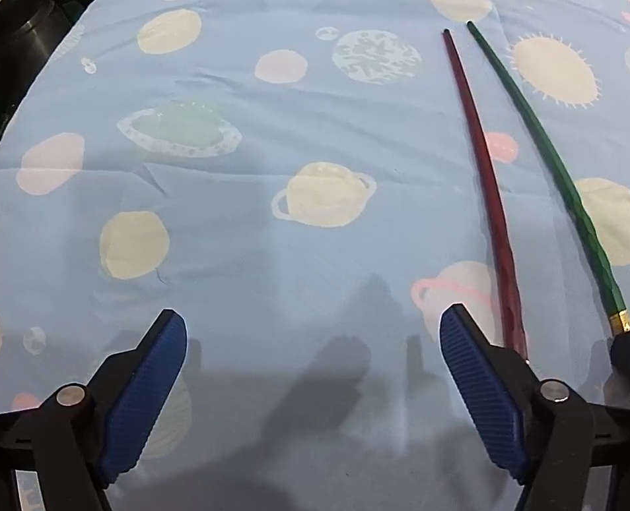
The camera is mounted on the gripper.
Measured from the camera, the spot at pixel (x=269, y=173) is 18.2 centimetres away.
A straight line from the spot at pixel (x=67, y=186) to the spot at pixel (x=269, y=173) would be 10.9 centimetres long.
Relative to the camera, the spot at pixel (x=322, y=122) sits at a depth of 19.3 centimetres.
